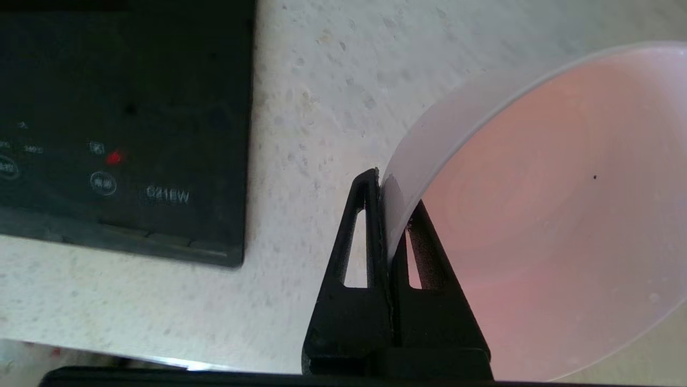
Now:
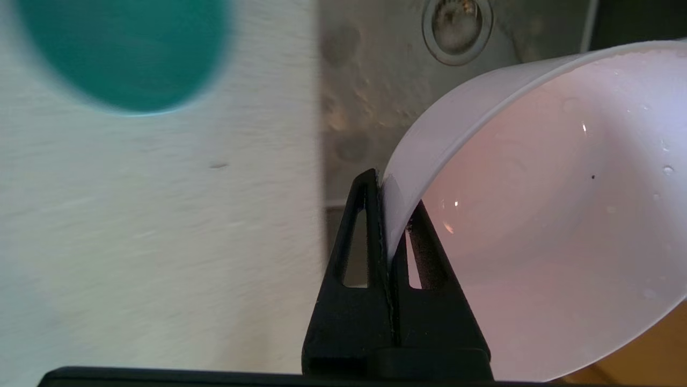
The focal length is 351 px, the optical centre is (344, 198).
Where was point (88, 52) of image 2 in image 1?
out of view
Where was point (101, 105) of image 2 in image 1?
out of view
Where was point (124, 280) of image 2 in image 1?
[505, 188]
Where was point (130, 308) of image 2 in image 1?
[485, 230]
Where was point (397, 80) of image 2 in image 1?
out of view
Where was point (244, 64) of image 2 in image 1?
out of view
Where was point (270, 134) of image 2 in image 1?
out of view
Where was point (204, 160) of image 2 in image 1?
out of view
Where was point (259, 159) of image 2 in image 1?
out of view
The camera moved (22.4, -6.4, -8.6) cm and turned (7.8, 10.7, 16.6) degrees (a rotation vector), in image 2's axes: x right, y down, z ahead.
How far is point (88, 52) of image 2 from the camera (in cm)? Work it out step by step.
Match in image 1: out of view, so can't triangulate
Depth by eye ≈ 22.4 cm
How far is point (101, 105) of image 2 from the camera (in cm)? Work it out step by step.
Match in image 1: out of view, so can't triangulate
Depth by eye ≈ 23.8 cm
